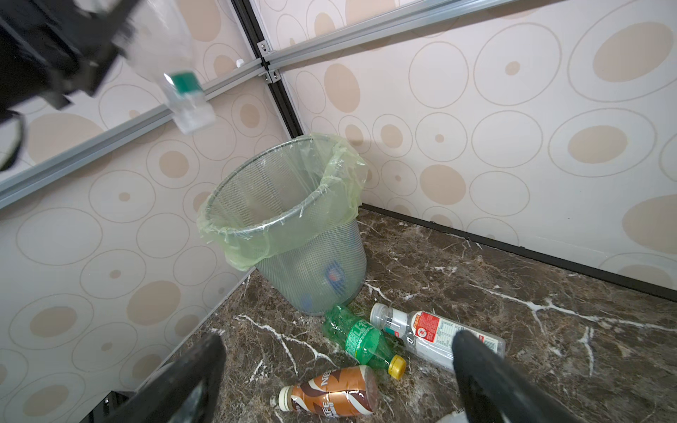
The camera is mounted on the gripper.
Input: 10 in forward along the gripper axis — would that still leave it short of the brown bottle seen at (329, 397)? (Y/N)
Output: N.
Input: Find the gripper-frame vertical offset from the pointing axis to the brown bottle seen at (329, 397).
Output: Down: 30.5 cm.
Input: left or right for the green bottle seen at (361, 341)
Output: Right.
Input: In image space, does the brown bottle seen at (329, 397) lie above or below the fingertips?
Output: Below.
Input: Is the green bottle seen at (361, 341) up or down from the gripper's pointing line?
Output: Down.
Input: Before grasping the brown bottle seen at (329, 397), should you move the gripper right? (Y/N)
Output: N.
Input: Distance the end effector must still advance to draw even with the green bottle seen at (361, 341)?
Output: 19.9 cm.
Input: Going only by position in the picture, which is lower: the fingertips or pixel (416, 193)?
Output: The fingertips.
